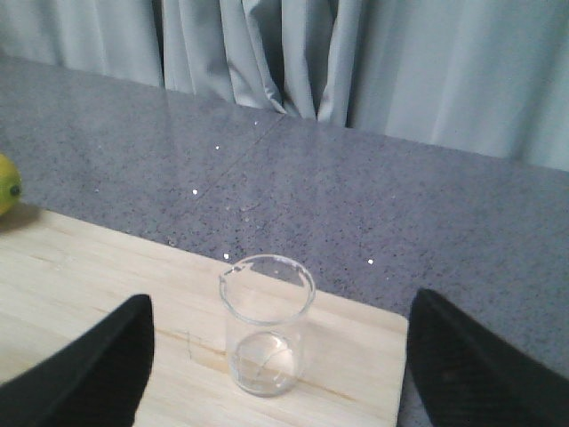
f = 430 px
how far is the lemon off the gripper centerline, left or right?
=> Left by 20.4 cm
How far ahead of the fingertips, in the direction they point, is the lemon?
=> Around 21.7 cm
